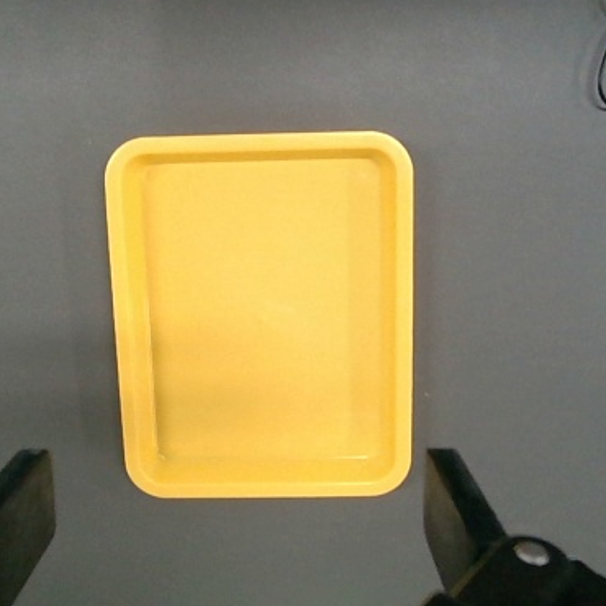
The yellow tray located at (266, 312) lies at roughly 59cm from the camera.
The yellow tray located at (266, 312) has a width of 27cm.
